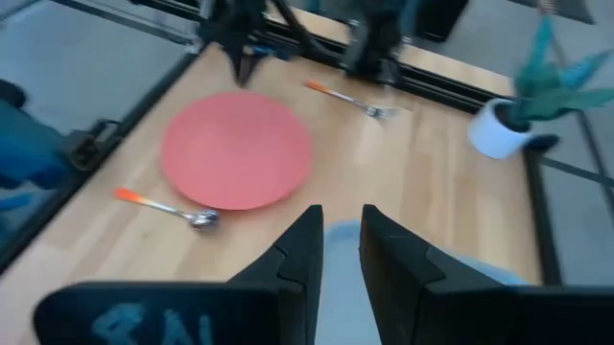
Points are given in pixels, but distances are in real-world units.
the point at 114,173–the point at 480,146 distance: 67 cm
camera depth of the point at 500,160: 62 cm
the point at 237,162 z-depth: 52 cm
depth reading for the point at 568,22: 290 cm
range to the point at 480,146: 62 cm
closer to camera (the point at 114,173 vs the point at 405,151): the point at 114,173
